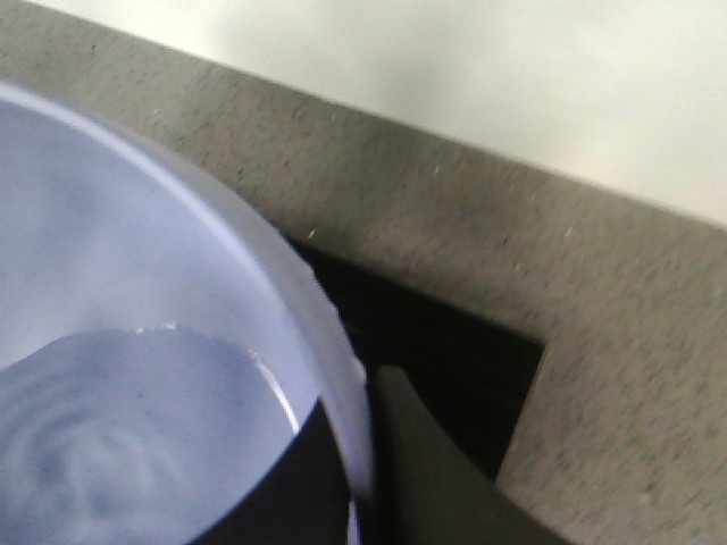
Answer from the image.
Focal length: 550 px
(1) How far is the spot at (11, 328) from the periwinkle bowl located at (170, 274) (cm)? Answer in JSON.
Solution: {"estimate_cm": 5.3}
